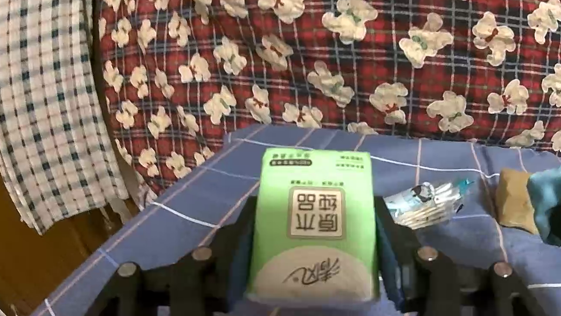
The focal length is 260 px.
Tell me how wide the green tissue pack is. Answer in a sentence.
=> The span of the green tissue pack from edge to edge is 0.047 metres.
